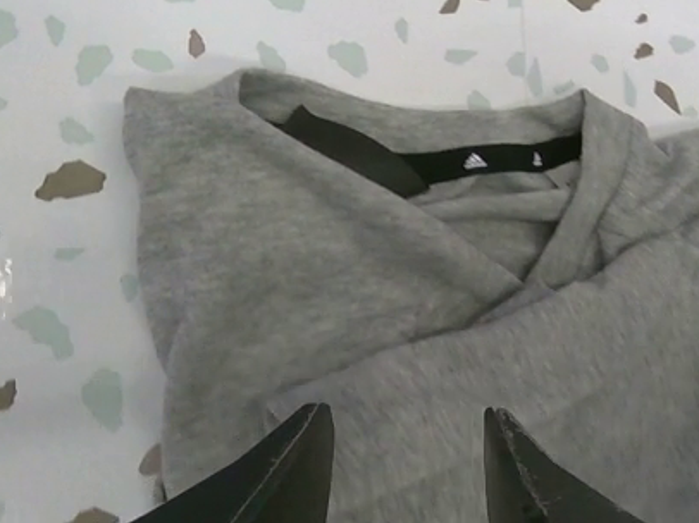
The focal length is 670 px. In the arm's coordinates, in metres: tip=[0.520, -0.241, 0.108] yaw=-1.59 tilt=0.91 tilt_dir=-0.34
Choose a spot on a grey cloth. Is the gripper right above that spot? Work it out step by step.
Grey cloth: at (601, 295)
Spot straight below the gripper: (326, 383)
Error right in the image ≈ 0.104 m
Error up in the image ≈ 0.030 m
Image right, in the arm's axes = (cos(yaw), sin(yaw)) = (cos(-1.59), sin(-1.59)) = (-0.019, -1.000)
Image up, in the arm's axes = (-sin(yaw), cos(yaw)) = (1.000, -0.019)
Move = error right × image right + error up × image up = 0.104 × (-0.019, -1.000) + 0.030 × (1.000, -0.019) = (0.028, -0.105) m
Goal = tip + move = (0.520, -0.241) + (0.028, -0.105) = (0.548, -0.346) m
Length of the move = √(0.028² + (-0.105)²) = 0.109 m
Lined up (within 0.02 m)? 0.109 ≥ 0.02, so no
